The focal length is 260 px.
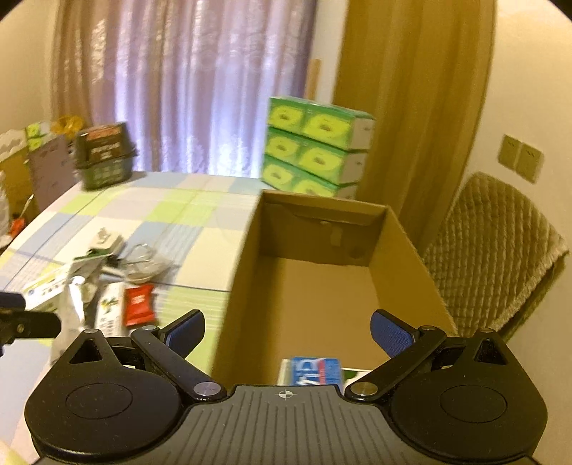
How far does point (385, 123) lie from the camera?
662 millimetres

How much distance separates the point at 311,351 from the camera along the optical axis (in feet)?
1.08

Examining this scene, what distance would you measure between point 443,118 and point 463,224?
0.33 metres

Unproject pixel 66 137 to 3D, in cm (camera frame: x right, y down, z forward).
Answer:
(-121.2, -61.1, 102.5)

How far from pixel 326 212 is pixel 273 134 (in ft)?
1.14

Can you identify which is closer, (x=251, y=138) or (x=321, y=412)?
(x=321, y=412)

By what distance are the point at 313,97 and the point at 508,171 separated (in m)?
0.75

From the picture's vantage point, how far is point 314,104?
532 mm

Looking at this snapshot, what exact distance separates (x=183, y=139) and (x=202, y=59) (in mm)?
501

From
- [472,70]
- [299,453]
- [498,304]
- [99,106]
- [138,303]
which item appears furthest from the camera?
[99,106]

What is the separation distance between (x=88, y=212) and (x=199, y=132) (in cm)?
109.3

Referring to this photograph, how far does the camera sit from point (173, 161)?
1.52 metres

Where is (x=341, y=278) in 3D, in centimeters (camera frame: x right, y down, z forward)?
(9.7, 5.3, 45.0)

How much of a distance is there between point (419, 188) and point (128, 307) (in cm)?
84.9

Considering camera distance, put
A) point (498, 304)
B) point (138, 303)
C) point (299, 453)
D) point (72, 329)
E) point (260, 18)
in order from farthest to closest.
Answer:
point (260, 18) → point (498, 304) → point (138, 303) → point (72, 329) → point (299, 453)

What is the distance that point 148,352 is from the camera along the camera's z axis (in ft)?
0.23

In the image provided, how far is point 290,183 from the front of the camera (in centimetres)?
66.2

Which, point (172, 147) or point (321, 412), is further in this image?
point (172, 147)

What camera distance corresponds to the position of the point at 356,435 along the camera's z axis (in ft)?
0.14

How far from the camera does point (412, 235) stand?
0.89m

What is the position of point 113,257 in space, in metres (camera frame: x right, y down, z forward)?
(-0.296, 0.016, 0.396)

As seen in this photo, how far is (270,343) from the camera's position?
1.090 ft

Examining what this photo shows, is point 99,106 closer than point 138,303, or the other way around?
point 138,303
